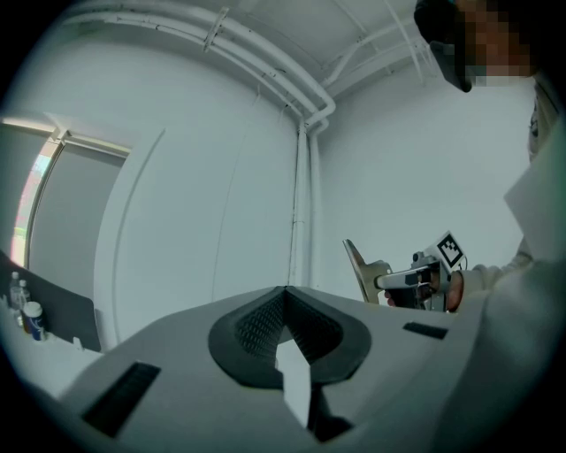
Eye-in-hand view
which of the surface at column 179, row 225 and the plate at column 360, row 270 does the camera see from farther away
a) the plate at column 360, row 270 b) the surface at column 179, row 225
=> b)
